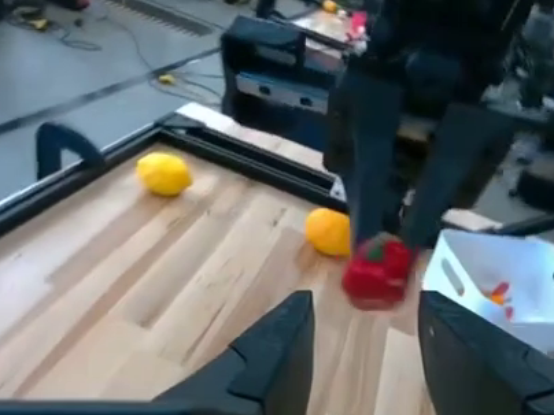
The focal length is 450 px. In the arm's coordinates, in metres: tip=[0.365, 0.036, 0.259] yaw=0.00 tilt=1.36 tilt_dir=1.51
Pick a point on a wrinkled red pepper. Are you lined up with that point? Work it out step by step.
Wrinkled red pepper: pixel (380, 265)
Spot straight below the gripper: below the image
Error right in the image ≈ 0.009 m
Error up in the image ≈ 0.038 m
Image right, in the arm's axes = (cos(yaw), sin(yaw)) = (cos(0.00), sin(0.00)) = (1.000, 0.000)
Image up, in the arm's axes = (-sin(yaw), cos(yaw)) = (0.000, 1.000)
Move = error right × image right + error up × image up = 0.009 × (1.000, 0.000) + 0.038 × (0.000, 1.000) = (0.009, 0.038) m
Target = tip + move = (0.365, 0.036) + (0.009, 0.038) = (0.374, 0.074) m
Distance to move = √(0.009² + 0.038²) = 0.039 m
Lined up (within 0.02 m)? 0.039 ≥ 0.02, so no
